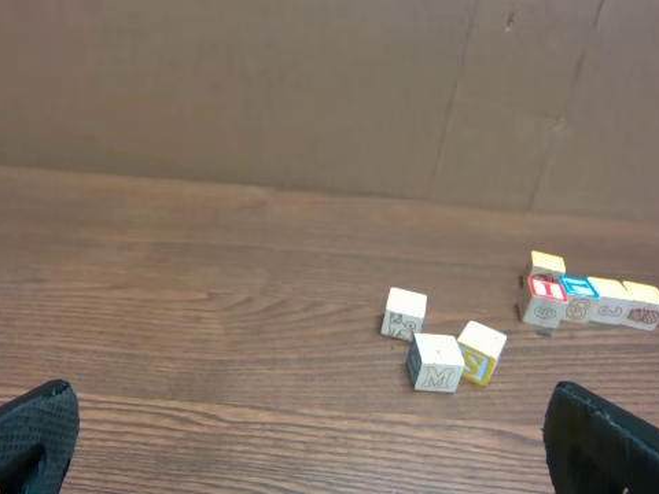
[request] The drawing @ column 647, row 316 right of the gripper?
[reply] Yes
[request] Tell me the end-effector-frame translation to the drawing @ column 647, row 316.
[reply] Right by 309 mm, down by 159 mm and forward by 261 mm
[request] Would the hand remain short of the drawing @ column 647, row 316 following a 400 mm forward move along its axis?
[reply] No
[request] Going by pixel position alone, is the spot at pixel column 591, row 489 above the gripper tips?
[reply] No
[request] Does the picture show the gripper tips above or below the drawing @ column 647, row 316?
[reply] Below
